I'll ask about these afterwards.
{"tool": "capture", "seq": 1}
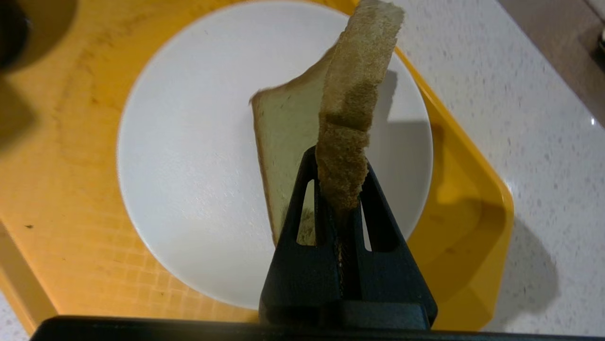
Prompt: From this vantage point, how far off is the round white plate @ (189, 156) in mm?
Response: roughly 198 mm

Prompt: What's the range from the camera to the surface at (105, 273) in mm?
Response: roughly 202 mm

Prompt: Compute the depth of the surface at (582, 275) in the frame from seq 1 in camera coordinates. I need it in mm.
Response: roughly 201 mm

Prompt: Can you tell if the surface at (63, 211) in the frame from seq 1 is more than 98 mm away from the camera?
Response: yes

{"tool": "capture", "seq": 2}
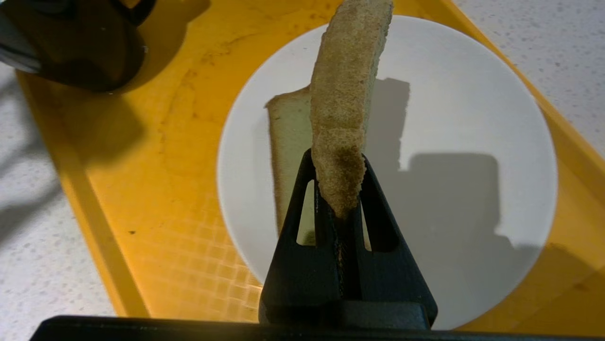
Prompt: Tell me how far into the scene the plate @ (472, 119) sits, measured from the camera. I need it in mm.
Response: roughly 181 mm

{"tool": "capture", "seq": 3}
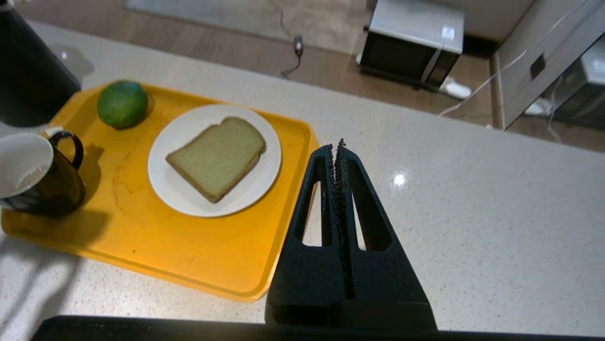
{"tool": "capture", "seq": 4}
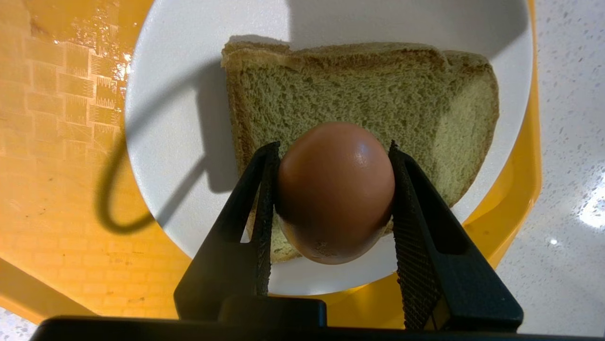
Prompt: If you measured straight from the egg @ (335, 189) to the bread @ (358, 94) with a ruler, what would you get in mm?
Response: roughly 61 mm

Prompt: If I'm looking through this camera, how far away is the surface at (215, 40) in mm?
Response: roughly 117 mm

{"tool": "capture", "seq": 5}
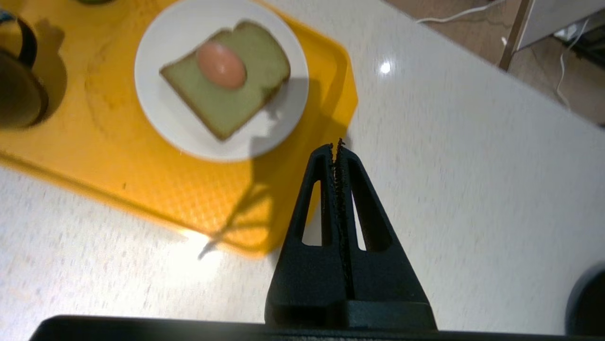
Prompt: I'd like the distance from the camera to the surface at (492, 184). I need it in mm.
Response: roughly 463 mm

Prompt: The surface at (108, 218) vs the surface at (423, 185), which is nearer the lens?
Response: the surface at (108, 218)

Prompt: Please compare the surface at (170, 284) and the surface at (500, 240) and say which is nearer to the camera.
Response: the surface at (170, 284)

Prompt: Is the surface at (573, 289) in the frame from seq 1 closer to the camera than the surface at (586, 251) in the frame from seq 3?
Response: yes

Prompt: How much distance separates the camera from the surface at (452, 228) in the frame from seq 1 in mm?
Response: roughly 204 mm

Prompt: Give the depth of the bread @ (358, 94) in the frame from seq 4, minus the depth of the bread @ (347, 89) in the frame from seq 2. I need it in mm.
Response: 59 mm

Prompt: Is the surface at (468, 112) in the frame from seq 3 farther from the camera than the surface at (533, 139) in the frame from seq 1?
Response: yes

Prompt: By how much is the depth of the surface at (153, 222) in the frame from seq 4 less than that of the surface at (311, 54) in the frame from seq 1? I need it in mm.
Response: 36 mm

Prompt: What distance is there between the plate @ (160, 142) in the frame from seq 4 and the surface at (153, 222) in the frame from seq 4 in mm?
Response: roughly 56 mm

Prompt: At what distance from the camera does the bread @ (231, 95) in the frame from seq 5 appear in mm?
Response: roughly 361 mm

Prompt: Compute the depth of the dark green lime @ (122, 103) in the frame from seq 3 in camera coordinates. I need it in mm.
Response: roughly 479 mm

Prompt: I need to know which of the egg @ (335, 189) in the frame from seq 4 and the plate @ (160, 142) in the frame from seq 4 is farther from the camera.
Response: the plate

